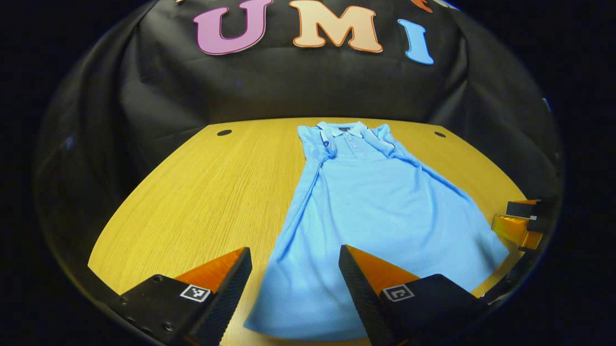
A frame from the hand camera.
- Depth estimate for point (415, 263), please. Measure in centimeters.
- Around 16.7 centimeters.
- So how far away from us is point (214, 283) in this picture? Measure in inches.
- I'd say 2.9 inches.
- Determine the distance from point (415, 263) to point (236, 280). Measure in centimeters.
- Looks like 20.5 centimeters.
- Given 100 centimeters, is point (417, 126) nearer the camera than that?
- Yep
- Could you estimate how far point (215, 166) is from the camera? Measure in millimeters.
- Roughly 361 millimeters.
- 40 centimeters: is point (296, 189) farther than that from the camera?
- Nope
